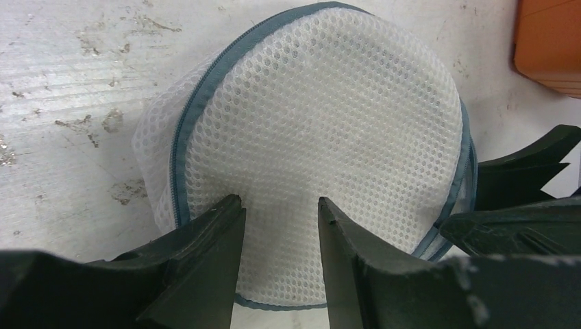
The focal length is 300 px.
Along the gripper's pointing direction, the seemingly laundry bag located at x=317, y=113 lies ahead of the fingertips by 2.9 centimeters.
Along the gripper's pointing direction, the orange bin located at x=547, y=32 lies ahead of the fingertips by 19.9 centimeters.
The horizontal offset in the image from the tool tip to the seemingly laundry bag located at x=317, y=113 is 1.8 centimeters right.
